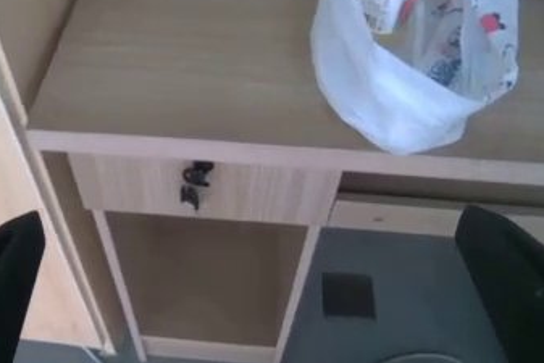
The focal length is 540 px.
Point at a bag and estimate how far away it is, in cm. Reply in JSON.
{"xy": [409, 102], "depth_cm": 45.1}
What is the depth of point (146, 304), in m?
1.089
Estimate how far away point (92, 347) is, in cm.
110.2
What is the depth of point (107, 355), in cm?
117.6
